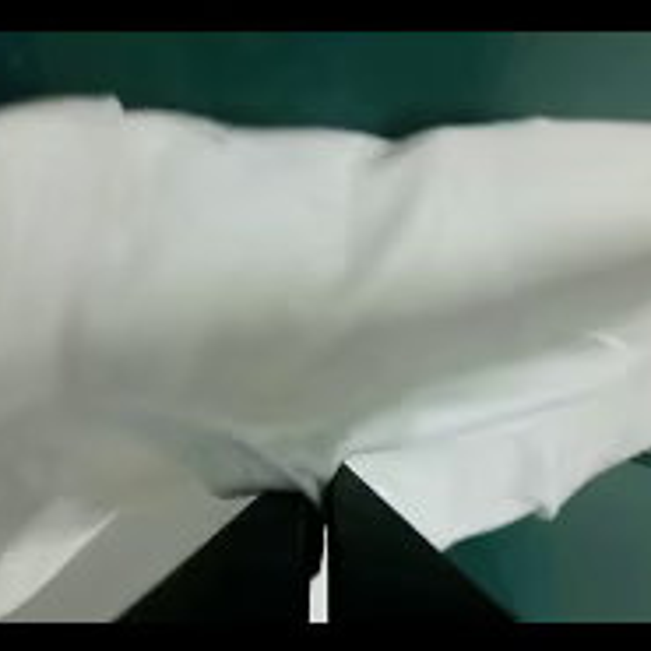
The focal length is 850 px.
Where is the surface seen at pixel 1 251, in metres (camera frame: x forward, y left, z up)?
(0.260, 0.100, 0.023)

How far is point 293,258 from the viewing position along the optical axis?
0.327 m

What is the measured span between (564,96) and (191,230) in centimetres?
21.0

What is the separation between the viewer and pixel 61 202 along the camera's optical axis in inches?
10.65

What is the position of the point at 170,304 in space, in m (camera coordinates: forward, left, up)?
(0.298, 0.055, 0.007)

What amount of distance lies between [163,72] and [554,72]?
0.199 metres

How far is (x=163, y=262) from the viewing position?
0.295 meters

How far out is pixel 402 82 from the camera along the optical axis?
13.84 inches

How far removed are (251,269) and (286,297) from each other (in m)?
0.020

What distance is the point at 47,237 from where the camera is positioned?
269 mm

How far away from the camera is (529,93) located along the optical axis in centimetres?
39.6

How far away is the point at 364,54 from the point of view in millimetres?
336

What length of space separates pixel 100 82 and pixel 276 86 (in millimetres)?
69

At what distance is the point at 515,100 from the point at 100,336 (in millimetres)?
223

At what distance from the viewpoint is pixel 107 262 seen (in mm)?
282

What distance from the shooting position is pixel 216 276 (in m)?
0.308

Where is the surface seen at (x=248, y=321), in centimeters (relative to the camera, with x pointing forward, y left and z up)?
(31.8, 2.9, 0.1)

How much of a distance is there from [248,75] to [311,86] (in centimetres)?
2.8
